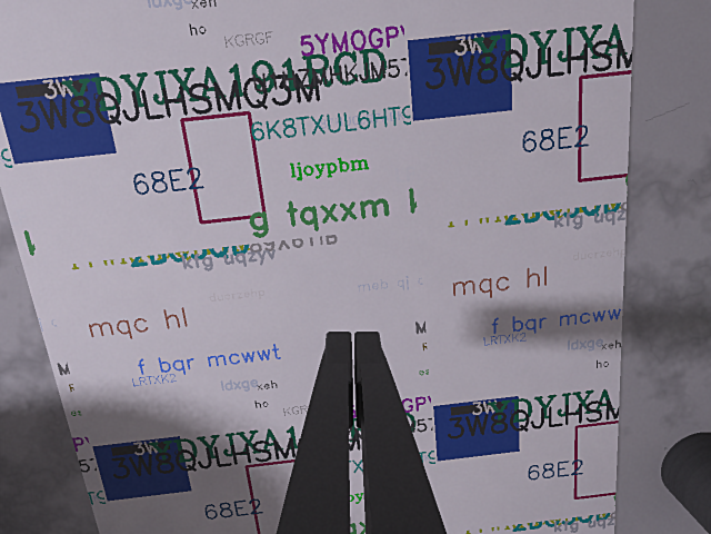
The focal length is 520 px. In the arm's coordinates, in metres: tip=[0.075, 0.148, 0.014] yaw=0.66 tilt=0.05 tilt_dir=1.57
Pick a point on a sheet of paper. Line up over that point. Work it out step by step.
Sheet of paper: at (312, 220)
Going straight down, the gripper lands at: (350, 325)
Error right in the picture ~ -0.013 m
Error up in the picture ~ 0.039 m
Picture right, in the arm's axes = (cos(yaw), sin(yaw)) = (cos(0.66), sin(0.66)) = (0.790, 0.613)
Picture up, in the arm's axes = (-sin(yaw), cos(yaw)) = (-0.613, 0.790)
Move = error right * picture right + error up * picture up = -0.013 * (0.790, 0.613) + 0.039 * (-0.613, 0.790) = (-0.034, 0.023) m
Target = tip + move = (0.075, 0.148) + (-0.034, 0.023) = (0.041, 0.171) m
Length of the move = sqrt((-0.034)**2 + 0.023**2) = 0.041 m
Already lined up (within 0.02 m)? 0.041 >= 0.02, so no
